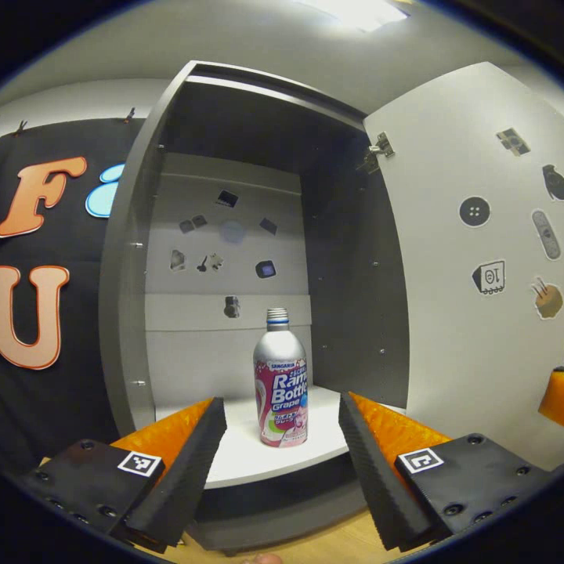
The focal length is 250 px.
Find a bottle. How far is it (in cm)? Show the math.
Pixel: (278, 353)
Opposite edges: (254, 378), (306, 376)
Span in pixels = sqrt((306 - 254)^2 + (378 - 376)^2) = 52 px
True span ≈ 6.0 cm
Distance from the camera = focal length * true span / span in pixels = 250 * 6.0 / 52 = 28.8 cm
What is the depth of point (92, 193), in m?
0.531
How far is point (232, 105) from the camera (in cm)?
31.6
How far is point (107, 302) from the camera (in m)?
0.154
